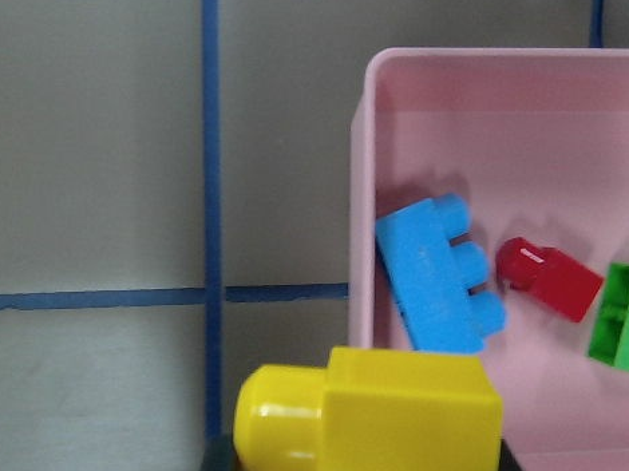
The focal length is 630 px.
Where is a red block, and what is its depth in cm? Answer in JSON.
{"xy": [542, 272], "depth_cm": 36.1}
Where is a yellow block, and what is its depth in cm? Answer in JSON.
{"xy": [390, 431], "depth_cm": 13.6}
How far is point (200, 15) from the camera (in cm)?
36.4
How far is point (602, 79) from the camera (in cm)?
32.6
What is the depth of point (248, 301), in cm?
38.4
